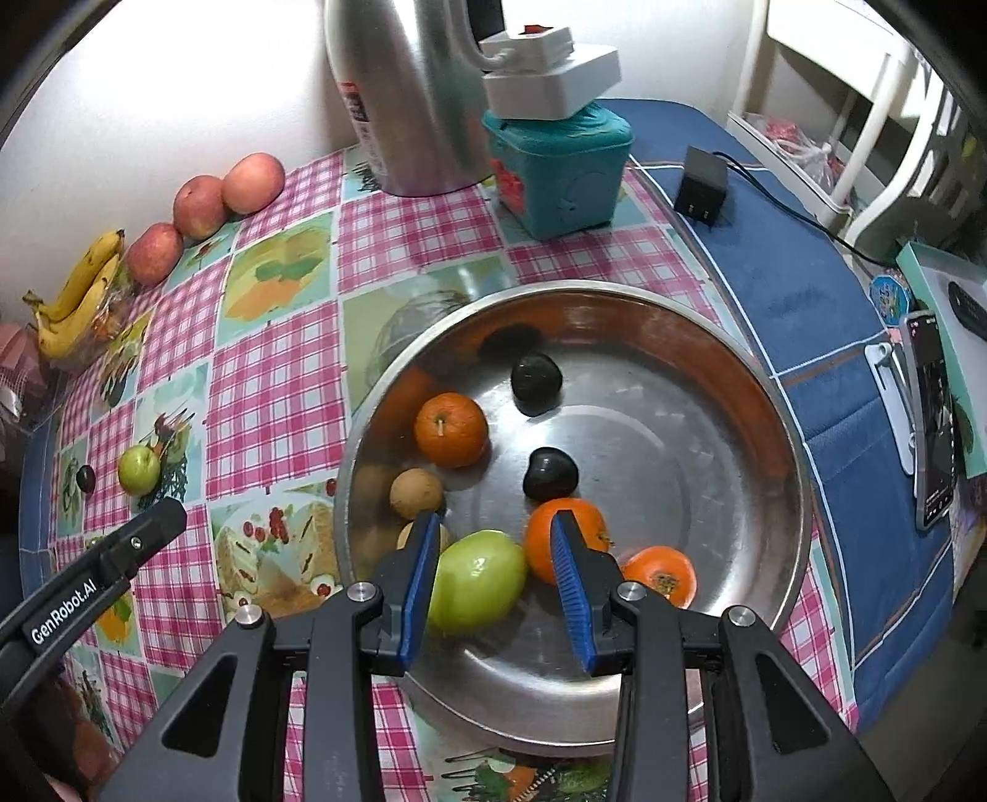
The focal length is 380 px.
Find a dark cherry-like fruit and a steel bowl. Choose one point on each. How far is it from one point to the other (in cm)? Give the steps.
Dark cherry-like fruit: pixel (553, 474), depth ≈ 16.8 cm
Steel bowl: pixel (680, 435), depth ≈ 18.8 cm
Difference across the image ≈ 7.6 cm
Depth difference = 18.8 − 16.8 = 2.0 cm
Total distance = √(difference across the image² + depth difference²) = √(7.6² + 2.0²) = 7.9 cm
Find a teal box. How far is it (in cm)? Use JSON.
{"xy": [560, 171], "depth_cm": 18.0}
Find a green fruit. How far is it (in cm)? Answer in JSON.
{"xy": [481, 572], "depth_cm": 14.6}
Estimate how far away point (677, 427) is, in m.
0.189
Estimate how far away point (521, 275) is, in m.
0.233
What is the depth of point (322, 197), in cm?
29.3
